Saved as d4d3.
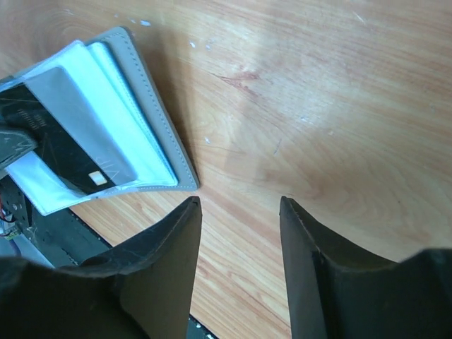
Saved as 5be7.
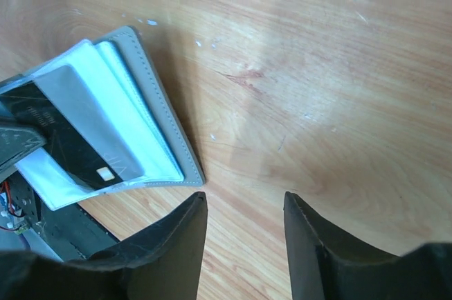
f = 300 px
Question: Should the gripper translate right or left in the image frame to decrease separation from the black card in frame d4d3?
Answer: left

